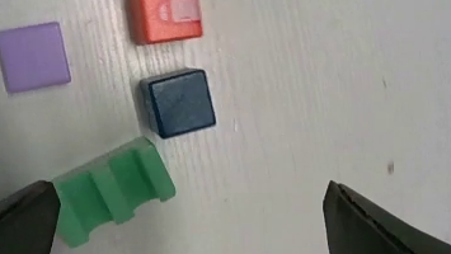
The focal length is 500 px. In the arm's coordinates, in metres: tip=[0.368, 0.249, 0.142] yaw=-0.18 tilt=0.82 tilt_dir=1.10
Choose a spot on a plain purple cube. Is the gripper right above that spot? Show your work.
Plain purple cube: pixel (31, 50)
Going straight down, the gripper lands at: (134, 148)
Offset right in the picture: about -0.048 m
Offset up in the picture: about 0.048 m
Picture right, in the arm's axes = (cos(yaw), sin(yaw)) = (cos(-0.18), sin(-0.18)) = (0.984, -0.179)
Picture up, in the arm's axes = (-sin(yaw), cos(yaw)) = (0.179, 0.984)
Move = offset right * picture right + offset up * picture up = -0.048 * (0.984, -0.179) + 0.048 * (0.179, 0.984) = (-0.039, 0.056) m
Target = tip + move = (0.368, 0.249) + (-0.039, 0.056) = (0.329, 0.305) m
Length of the move = sqrt((-0.039)^2 + 0.056^2) = 0.068 m
Lined up (within 0.02 m)? 0.068 >= 0.02, so no
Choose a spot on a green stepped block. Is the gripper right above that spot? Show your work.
Green stepped block: pixel (102, 192)
Going straight down, the gripper lands at: (134, 148)
Offset right in the picture: about -0.017 m
Offset up in the picture: about -0.020 m
Picture right, in the arm's axes = (cos(yaw), sin(yaw)) = (cos(-0.18), sin(-0.18)) = (0.984, -0.179)
Picture up, in the arm's axes = (-sin(yaw), cos(yaw)) = (0.179, 0.984)
Move = offset right * picture right + offset up * picture up = -0.017 * (0.984, -0.179) + (-0.020) * (0.179, 0.984) = (-0.020, -0.017) m
Target = tip + move = (0.368, 0.249) + (-0.020, -0.017) = (0.348, 0.232) m
Length of the move = sqrt((-0.020)^2 + (-0.017)^2) = 0.026 m
Lined up (within 0.02 m)? 0.026 >= 0.02, so no
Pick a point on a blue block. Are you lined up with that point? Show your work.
Blue block: pixel (178, 103)
Going straight down, the gripper lands at: (134, 148)
Offset right in the picture: about 0.020 m
Offset up in the picture: about 0.023 m
Picture right, in the arm's axes = (cos(yaw), sin(yaw)) = (cos(-0.18), sin(-0.18)) = (0.984, -0.179)
Picture up, in the arm's axes = (-sin(yaw), cos(yaw)) = (0.179, 0.984)
Move = offset right * picture right + offset up * picture up = 0.020 * (0.984, -0.179) + 0.023 * (0.179, 0.984) = (0.024, 0.019) m
Target = tip + move = (0.368, 0.249) + (0.024, 0.019) = (0.392, 0.268) m
Length of the move = sqrt(0.024^2 + 0.019^2) = 0.031 m
Lined up (within 0.02 m)? 0.031 >= 0.02, so no
